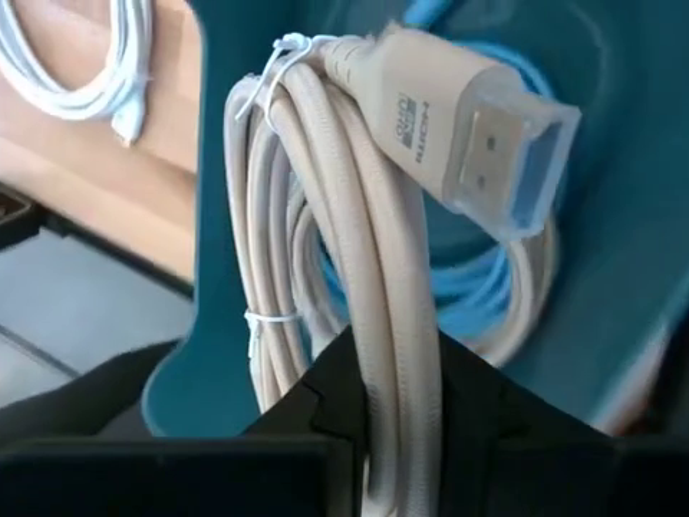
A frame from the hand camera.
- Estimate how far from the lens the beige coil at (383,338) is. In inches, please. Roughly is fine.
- 3 inches
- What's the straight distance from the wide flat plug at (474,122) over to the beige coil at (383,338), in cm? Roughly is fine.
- 4 centimetres
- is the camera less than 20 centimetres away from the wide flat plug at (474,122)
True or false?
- True
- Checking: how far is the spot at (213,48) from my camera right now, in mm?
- 177 millimetres
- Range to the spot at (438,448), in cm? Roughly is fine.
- 8 centimetres
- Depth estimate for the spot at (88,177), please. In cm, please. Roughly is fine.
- 35 centimetres
